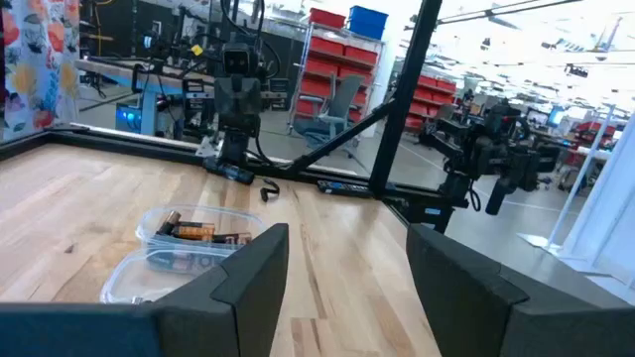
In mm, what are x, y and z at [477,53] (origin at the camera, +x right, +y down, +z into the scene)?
(2160, -1753, 4364)

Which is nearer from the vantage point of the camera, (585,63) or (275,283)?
(275,283)

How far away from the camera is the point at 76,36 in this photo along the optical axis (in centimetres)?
255.2

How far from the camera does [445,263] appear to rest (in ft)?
0.263

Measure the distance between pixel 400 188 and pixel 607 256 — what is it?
301.3 cm

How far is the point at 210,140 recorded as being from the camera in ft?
2.498

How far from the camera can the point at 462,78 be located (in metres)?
4.404

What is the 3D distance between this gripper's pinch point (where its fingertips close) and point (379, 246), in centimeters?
46.0

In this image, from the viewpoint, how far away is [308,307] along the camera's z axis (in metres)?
0.365

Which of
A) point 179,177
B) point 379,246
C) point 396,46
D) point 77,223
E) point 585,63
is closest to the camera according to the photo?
point 77,223

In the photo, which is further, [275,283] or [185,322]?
[275,283]

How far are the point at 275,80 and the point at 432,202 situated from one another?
0.516 metres

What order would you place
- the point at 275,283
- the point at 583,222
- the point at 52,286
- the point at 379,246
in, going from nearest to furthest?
the point at 275,283
the point at 52,286
the point at 379,246
the point at 583,222

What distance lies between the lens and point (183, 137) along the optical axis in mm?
2356

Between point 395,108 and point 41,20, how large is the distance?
276.9cm

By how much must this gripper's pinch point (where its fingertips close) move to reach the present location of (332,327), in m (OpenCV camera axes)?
(0.004, 0.139, 0.236)

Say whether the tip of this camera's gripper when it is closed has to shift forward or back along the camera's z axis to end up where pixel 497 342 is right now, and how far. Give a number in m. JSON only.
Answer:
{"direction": "back", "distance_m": 0.048}

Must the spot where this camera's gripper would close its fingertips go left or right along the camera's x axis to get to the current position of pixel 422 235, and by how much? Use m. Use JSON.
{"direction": "right", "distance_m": 0.020}

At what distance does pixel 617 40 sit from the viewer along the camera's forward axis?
12.337 feet

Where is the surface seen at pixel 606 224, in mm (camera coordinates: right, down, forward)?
(2464, 373, 2730)

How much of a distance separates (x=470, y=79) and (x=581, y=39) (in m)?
1.319

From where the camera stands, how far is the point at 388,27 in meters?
3.379

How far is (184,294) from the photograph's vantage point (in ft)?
0.203

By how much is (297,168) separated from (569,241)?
3.285 meters

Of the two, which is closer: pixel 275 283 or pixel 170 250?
pixel 275 283

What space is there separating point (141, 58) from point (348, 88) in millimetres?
1388

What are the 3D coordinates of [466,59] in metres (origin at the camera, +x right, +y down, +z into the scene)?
(2.027, -1.671, 4.403)
